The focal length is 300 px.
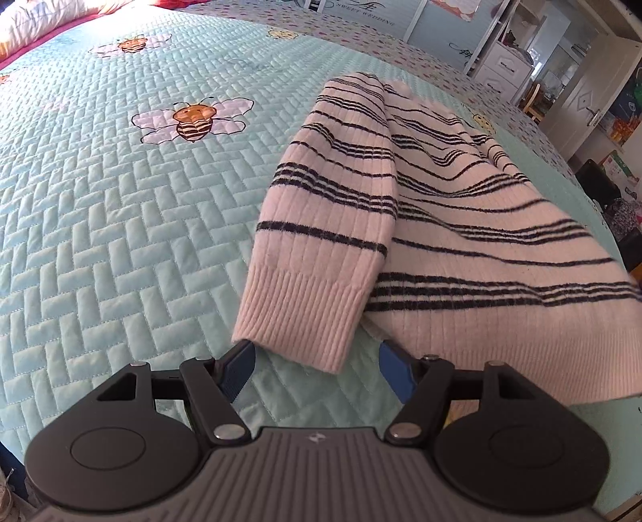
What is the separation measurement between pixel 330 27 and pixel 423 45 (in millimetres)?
1355

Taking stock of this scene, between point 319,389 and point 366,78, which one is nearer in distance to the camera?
point 319,389

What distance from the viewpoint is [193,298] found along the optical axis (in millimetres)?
177

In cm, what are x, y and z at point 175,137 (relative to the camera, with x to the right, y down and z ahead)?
(-14.5, -13.8, 26.1)

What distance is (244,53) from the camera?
1.450 feet

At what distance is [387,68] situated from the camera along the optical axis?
0.623 metres

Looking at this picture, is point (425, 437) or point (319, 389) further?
point (319, 389)

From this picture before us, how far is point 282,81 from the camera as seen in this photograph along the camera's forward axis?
396mm

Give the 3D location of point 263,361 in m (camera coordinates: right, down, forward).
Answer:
(-0.029, 0.050, 0.158)

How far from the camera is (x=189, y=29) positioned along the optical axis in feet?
1.580

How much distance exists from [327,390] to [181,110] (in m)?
0.338

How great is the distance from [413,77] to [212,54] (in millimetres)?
527

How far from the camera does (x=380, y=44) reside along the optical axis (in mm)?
857

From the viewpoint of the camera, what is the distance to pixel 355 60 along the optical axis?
57.6 centimetres

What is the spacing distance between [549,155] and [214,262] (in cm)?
125.6

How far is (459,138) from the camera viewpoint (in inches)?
16.19

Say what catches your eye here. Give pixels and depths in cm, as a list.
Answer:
- quilt (120, 208): 19.5 cm

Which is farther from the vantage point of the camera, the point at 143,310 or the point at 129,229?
the point at 129,229
